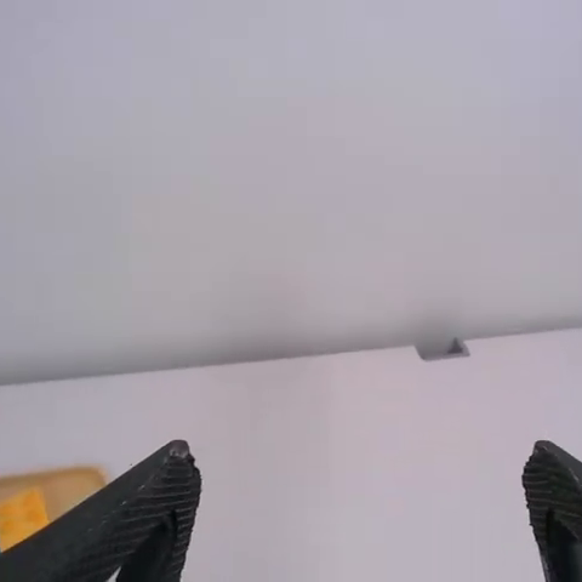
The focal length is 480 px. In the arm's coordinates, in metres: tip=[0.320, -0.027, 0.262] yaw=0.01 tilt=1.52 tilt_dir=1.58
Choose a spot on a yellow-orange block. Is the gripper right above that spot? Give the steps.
Yellow-orange block: pixel (21, 519)
Where the gripper would land: below the picture
Offset right in the picture ~ -0.242 m
Offset up in the picture ~ 0.161 m
Picture right, in the arm's axes = (cos(yaw), sin(yaw)) = (cos(0.01), sin(0.01)) = (1.000, 0.010)
Picture up, in the arm's axes = (-sin(yaw), cos(yaw)) = (-0.010, 1.000)
Move = offset right * picture right + offset up * picture up = -0.242 * (1.000, 0.010) + 0.161 * (-0.010, 1.000) = (-0.244, 0.159) m
Target = tip + move = (0.320, -0.027) + (-0.244, 0.159) = (0.076, 0.132) m
Distance to move = sqrt((-0.244)**2 + 0.159**2) = 0.291 m
Lined up (within 0.02 m)? 0.291 >= 0.02, so no
